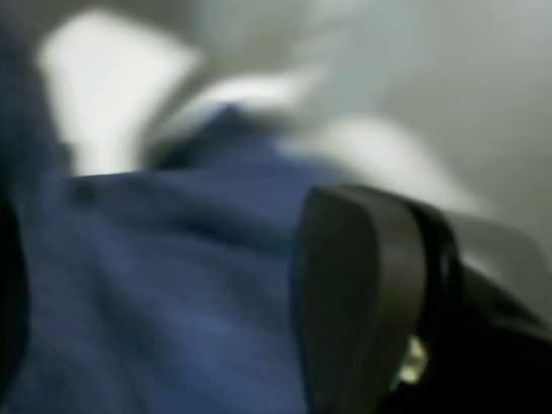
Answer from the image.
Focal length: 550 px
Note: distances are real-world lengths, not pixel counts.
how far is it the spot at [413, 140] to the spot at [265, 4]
55 mm

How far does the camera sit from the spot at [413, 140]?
152 mm

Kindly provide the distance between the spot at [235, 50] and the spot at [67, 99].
50 mm

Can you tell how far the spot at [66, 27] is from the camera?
159 mm

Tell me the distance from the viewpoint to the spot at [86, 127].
153 mm

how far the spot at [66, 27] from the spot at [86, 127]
32 mm

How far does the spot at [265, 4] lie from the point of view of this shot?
160 mm

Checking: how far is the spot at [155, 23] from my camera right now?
159 mm

